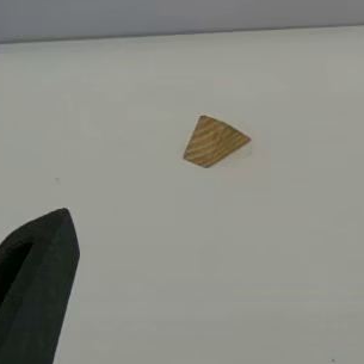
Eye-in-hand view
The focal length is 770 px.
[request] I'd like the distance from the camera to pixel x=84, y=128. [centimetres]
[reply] 61.4 cm
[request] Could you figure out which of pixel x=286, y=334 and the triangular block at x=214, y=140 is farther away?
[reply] the triangular block at x=214, y=140
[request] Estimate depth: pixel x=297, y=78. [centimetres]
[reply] 63.9 cm
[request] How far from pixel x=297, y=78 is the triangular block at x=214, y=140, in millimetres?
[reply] 129 mm
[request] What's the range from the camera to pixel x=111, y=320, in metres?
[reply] 0.426 m
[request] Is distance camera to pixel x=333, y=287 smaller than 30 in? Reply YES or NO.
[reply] YES
